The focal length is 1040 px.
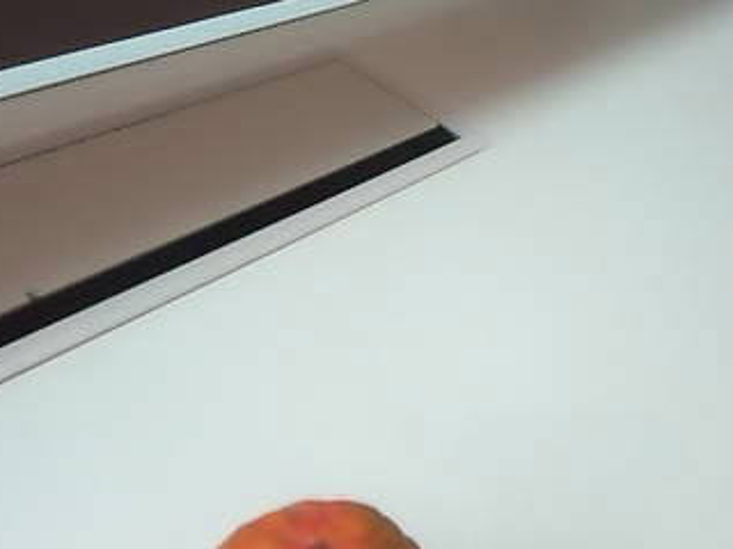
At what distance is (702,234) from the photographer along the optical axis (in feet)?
1.752

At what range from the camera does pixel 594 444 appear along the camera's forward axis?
1.295 feet

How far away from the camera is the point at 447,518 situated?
1.163ft

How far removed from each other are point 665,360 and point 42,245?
262 mm

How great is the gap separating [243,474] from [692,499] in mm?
168

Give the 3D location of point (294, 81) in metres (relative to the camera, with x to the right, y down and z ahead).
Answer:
(-0.038, -0.104, 0.573)

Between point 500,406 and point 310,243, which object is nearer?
point 500,406

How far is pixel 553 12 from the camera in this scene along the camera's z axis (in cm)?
72.8

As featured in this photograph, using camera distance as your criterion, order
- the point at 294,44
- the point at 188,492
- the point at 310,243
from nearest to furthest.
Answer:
the point at 188,492 < the point at 310,243 < the point at 294,44

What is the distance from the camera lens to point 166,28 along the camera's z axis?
0.544 m

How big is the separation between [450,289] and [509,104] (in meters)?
0.190

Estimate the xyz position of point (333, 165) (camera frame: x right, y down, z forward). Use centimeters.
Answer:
(-1.6, -5.3, 51.4)

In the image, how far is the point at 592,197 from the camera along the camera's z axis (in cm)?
54.2

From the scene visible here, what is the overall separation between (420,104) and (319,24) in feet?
0.313

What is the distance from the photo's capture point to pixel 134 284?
419 mm

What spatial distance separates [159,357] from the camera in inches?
15.39

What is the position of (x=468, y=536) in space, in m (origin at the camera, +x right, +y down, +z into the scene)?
(0.035, 0.089, 0.350)

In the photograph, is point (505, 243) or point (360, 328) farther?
point (505, 243)

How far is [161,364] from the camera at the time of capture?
0.388 meters

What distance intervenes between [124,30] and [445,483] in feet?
0.939

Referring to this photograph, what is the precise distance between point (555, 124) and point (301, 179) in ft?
0.575

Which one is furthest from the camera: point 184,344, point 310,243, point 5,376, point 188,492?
point 310,243

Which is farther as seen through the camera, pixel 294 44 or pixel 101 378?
pixel 294 44
